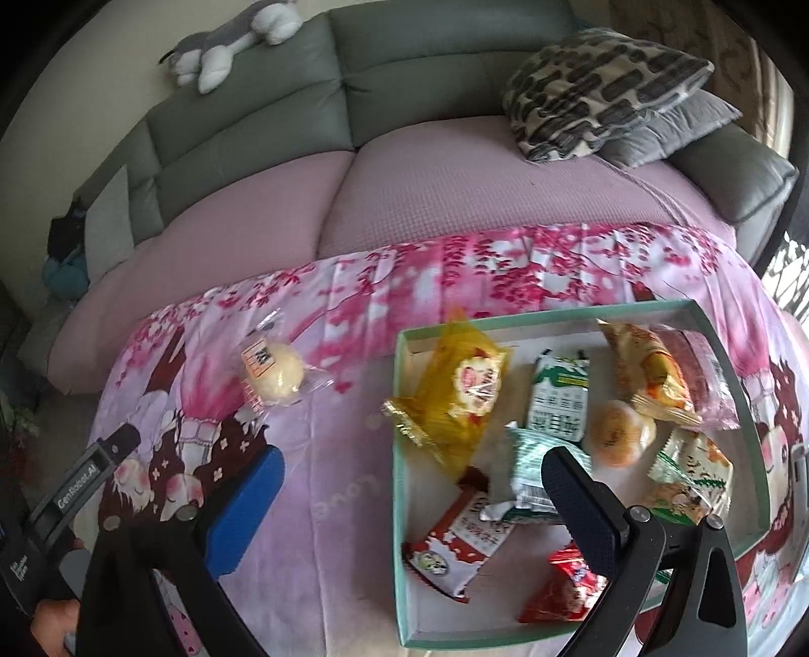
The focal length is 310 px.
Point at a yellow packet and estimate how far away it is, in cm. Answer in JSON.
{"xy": [445, 418], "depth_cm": 19.1}
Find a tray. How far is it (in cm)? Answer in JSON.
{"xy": [434, 621], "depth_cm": 15.0}
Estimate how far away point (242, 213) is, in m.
0.579
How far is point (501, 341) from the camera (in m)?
0.256
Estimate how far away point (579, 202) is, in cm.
35.0
